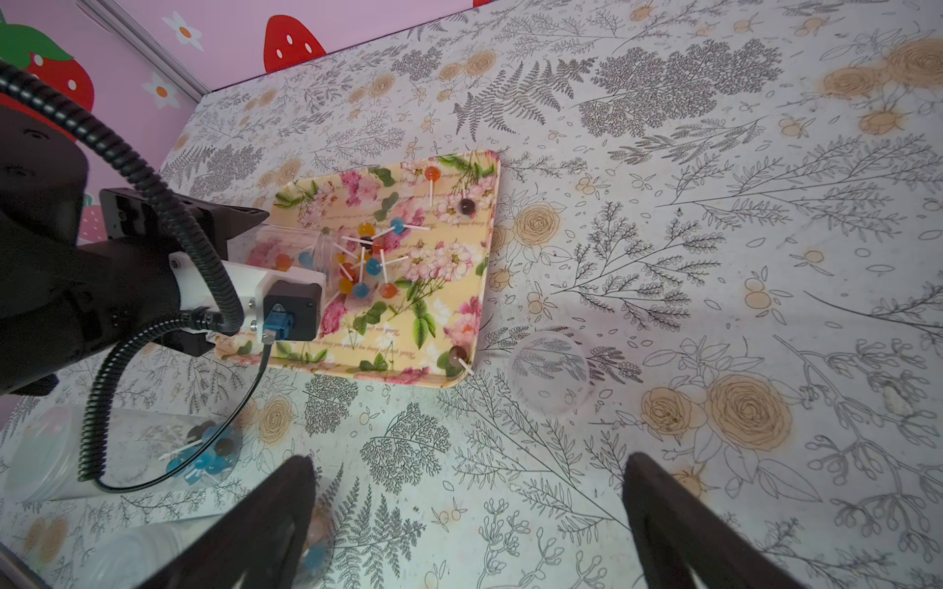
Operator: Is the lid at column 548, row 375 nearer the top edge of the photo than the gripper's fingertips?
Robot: Yes.
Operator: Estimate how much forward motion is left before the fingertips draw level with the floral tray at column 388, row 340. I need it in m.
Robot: 0.179 m.
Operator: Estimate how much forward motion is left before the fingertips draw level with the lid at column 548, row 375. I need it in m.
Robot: 0.124 m.
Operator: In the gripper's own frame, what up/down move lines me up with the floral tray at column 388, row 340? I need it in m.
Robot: 0.080 m down.
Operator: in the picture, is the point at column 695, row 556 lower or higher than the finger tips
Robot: Lower.
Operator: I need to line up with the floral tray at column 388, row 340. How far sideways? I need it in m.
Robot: 0.071 m left.
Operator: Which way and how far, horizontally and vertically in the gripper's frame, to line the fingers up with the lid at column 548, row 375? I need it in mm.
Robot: 57 mm right / 70 mm down.
